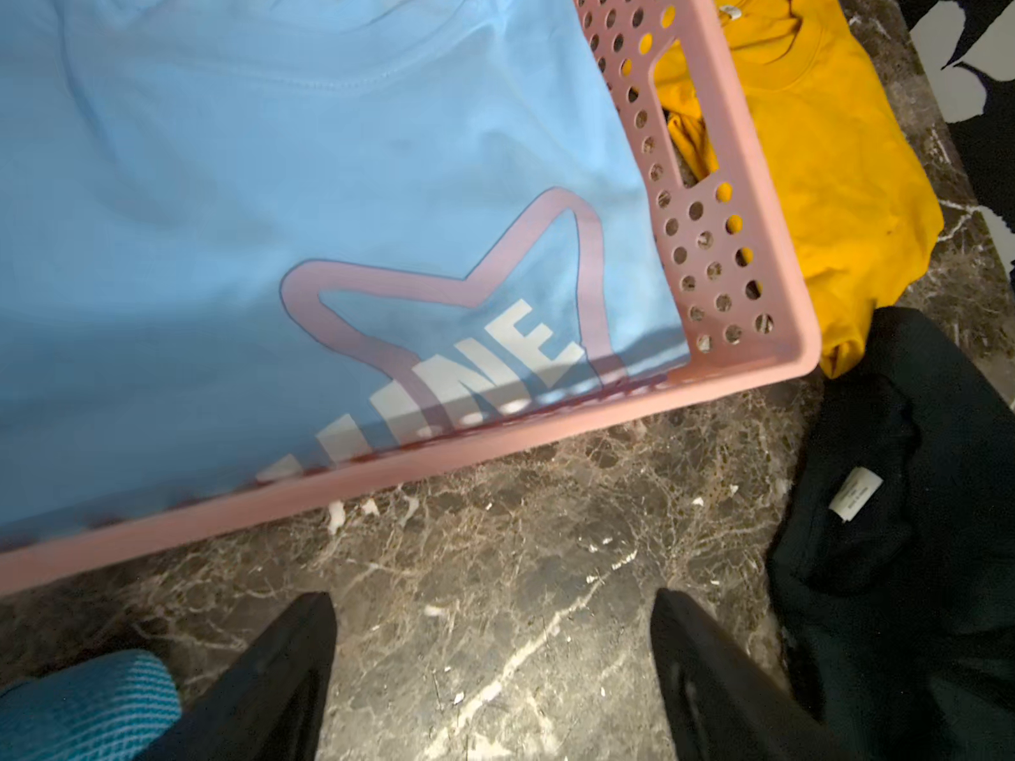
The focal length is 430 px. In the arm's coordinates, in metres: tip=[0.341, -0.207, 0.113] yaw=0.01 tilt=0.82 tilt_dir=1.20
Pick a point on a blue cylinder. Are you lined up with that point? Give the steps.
Blue cylinder: at (76, 704)
Where the gripper would land if lowered straight down: (409, 559)
Gap right in the picture ≈ -0.091 m
Gap up in the picture ≈ -0.025 m
Picture right, in the arm's axes = (cos(yaw), sin(yaw)) = (cos(0.01), sin(0.01)) = (1.000, 0.010)
Picture up, in the arm's axes = (-sin(yaw), cos(yaw)) = (-0.010, 1.000)
Move = gap right · picture right + gap up · picture up = -0.091 · (1.000, 0.010) + (-0.025) · (-0.010, 1.000) = (-0.091, -0.026) m
New position = tip + move = (0.341, -0.207) + (-0.091, -0.026) = (0.250, -0.233) m
Distance to move = √((-0.091)² + (-0.026)²) = 0.095 m
Lined up (within 0.02 m)? 0.095 ≥ 0.02, so no
